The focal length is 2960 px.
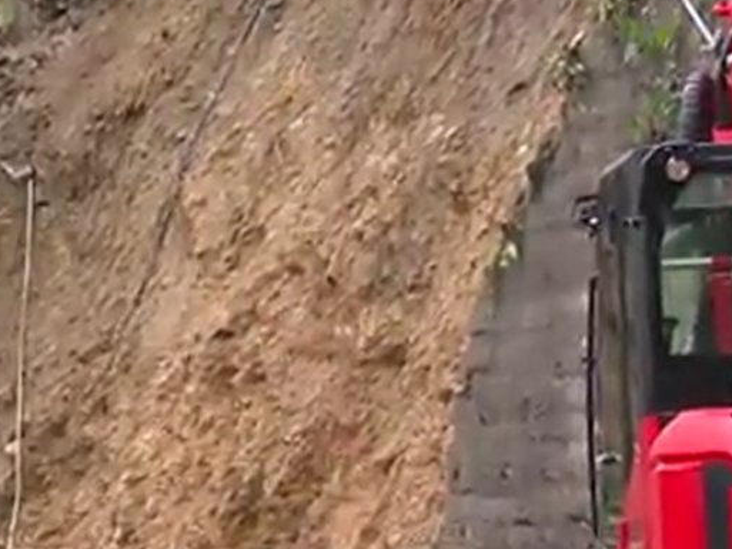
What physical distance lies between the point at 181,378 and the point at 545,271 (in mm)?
5105

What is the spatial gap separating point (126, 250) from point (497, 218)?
213 inches

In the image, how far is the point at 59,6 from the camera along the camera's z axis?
23.5 meters

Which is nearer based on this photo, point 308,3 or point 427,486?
point 427,486

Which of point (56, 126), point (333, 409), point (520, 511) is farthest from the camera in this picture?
point (56, 126)

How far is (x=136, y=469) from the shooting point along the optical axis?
837 inches

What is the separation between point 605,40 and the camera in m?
16.4

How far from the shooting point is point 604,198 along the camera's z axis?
10694 millimetres

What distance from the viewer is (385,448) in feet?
61.2

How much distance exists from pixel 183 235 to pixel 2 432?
8.00 feet

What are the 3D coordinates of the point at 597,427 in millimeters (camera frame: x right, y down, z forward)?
(867, 573, 11155)

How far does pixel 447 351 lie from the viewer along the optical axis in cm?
1796

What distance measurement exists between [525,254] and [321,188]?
12.0ft

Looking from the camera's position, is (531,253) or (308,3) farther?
(308,3)

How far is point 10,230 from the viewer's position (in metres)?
23.3

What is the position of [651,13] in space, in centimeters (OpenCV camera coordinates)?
(153, -140, 1603)

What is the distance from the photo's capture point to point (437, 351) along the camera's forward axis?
18134mm

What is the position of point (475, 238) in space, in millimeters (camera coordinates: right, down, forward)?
(661, -214, 17912)

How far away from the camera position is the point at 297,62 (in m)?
20.9

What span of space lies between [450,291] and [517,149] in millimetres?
1061

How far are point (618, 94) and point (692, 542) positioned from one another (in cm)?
669

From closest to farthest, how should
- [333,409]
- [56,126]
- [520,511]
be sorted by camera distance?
[520,511] < [333,409] < [56,126]
